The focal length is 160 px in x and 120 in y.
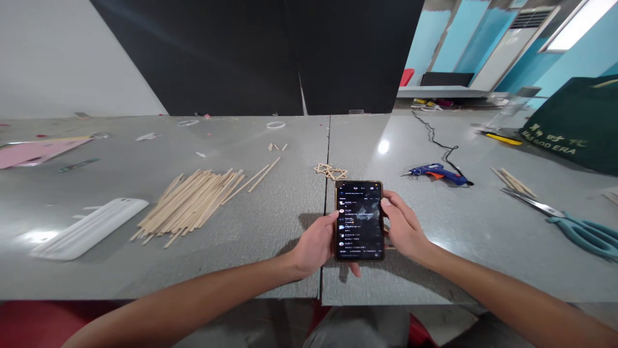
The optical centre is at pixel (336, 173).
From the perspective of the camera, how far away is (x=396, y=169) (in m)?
0.472

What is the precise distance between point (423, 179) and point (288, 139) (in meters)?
0.513

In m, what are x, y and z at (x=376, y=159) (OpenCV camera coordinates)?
(0.132, -0.060, 0.517)

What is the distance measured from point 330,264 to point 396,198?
0.185 metres

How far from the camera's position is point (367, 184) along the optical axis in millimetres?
260

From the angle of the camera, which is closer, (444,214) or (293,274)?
(293,274)

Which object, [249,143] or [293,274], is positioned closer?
[293,274]

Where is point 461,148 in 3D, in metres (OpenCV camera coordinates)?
(0.454, -0.116, 0.569)

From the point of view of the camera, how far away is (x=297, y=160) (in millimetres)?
510

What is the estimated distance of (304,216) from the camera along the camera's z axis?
0.346 metres

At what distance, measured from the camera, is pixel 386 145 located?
1.914 ft

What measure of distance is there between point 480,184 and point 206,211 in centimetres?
69.3

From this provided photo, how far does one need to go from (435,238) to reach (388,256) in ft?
0.347

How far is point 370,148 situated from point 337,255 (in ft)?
1.471

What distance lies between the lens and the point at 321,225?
0.226 metres

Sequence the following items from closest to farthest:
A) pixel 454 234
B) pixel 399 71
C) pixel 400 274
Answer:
pixel 400 274 → pixel 454 234 → pixel 399 71

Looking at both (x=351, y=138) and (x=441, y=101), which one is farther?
(x=441, y=101)

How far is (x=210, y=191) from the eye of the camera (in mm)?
398

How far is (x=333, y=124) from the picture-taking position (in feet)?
2.464

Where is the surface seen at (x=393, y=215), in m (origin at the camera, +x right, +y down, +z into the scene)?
(0.083, 0.082, 0.230)

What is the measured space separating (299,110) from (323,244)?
839mm

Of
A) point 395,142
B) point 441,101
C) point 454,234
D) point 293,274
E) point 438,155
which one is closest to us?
point 293,274

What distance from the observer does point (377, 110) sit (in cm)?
83.6
